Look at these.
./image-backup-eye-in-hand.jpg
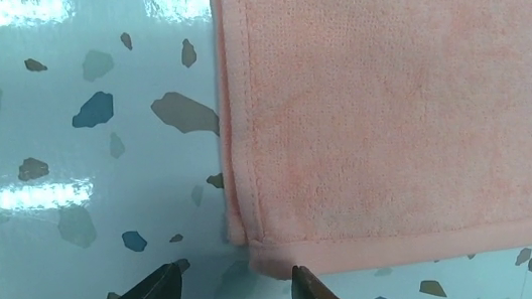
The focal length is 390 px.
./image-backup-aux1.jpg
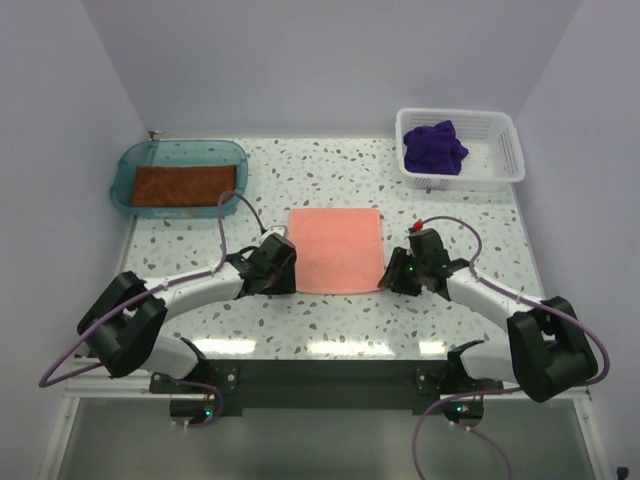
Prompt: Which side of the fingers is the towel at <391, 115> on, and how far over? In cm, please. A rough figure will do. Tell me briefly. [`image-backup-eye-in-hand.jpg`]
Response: About 6 centimetres to the right, I think.

